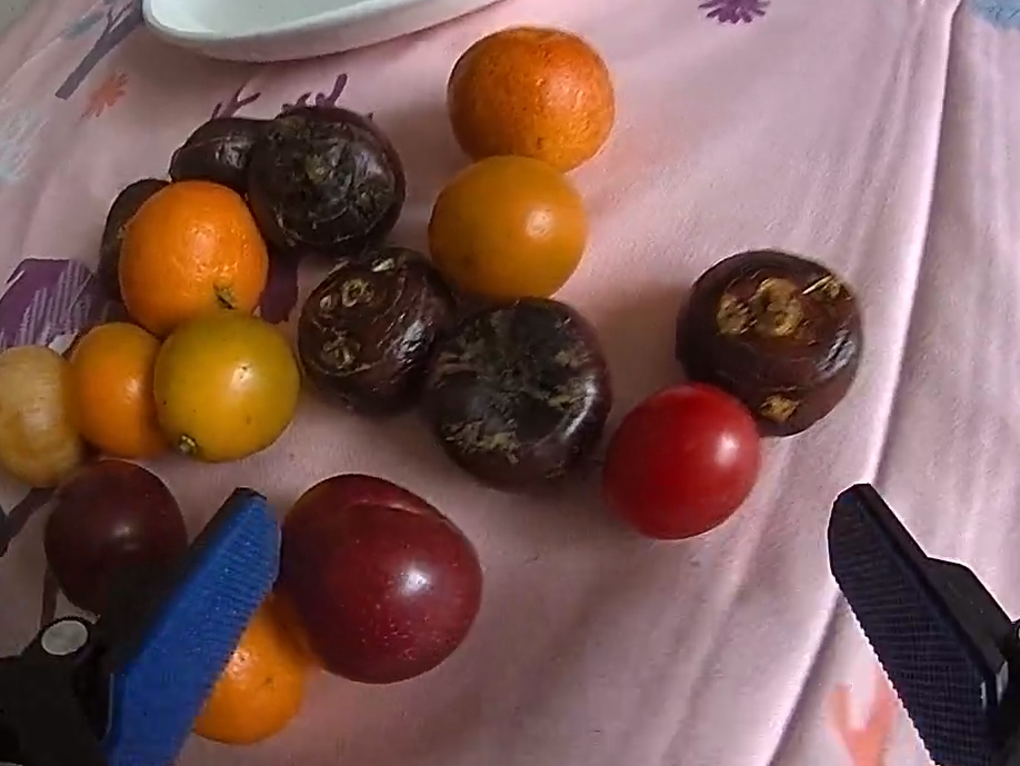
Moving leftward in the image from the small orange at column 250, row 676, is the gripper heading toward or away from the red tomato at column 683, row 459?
away from
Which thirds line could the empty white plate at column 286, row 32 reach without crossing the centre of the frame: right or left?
left
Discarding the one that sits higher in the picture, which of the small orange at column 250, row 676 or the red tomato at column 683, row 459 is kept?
the small orange
